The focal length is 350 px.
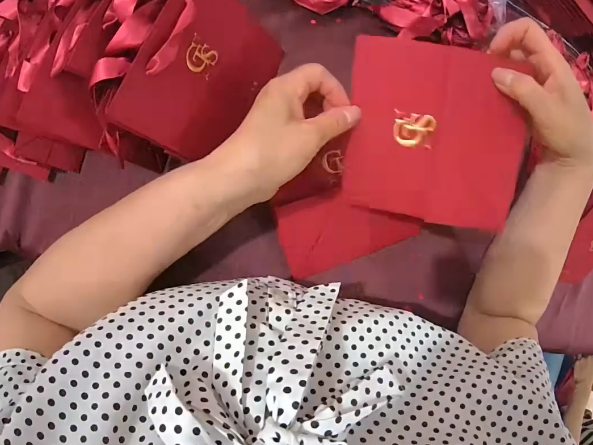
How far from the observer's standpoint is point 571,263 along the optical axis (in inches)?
16.21

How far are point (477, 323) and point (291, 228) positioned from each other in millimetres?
210

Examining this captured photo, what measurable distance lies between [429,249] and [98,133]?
32.1cm

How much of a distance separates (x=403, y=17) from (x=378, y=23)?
0.101 ft

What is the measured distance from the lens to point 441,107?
23.3 centimetres

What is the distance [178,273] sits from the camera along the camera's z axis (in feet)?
0.917

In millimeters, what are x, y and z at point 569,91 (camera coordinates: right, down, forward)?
(193, -99, 180)

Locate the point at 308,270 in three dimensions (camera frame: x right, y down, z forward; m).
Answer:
(0.011, 0.043, 0.312)

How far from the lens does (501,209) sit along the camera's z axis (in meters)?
0.240

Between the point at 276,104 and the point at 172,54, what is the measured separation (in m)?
0.080

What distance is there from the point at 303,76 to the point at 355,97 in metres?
0.047

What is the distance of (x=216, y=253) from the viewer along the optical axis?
0.289 meters

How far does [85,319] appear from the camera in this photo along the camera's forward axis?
0.203 meters

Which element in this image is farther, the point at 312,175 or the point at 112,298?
the point at 312,175

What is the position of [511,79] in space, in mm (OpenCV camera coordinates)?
(144, -101, 191)

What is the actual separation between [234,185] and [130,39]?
4.75 inches

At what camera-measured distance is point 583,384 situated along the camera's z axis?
22.45 inches

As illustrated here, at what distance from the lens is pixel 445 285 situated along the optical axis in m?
0.344

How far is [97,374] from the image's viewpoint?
14.4 cm
